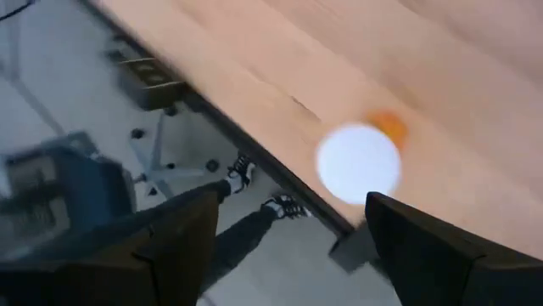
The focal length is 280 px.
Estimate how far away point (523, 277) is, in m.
0.05
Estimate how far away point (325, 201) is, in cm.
23.6
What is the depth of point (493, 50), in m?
0.15
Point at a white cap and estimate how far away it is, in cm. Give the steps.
Location: (359, 162)
Edge pixels: (320, 180), (395, 146)
Apparent size = √((395 - 320)² + (180 - 146)²) = 82 px
Actual size ≈ 4.4 cm
Depth = focal length × actual size / apparent size = 280 × 4.4 / 82 = 15.0 cm
